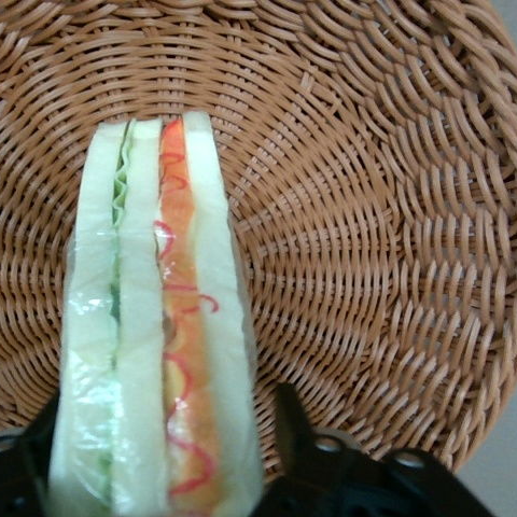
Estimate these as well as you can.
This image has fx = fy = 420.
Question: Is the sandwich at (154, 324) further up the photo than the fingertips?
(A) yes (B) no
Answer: (A)

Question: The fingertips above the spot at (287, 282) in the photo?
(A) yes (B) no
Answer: (B)

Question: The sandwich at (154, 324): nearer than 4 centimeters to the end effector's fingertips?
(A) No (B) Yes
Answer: (A)

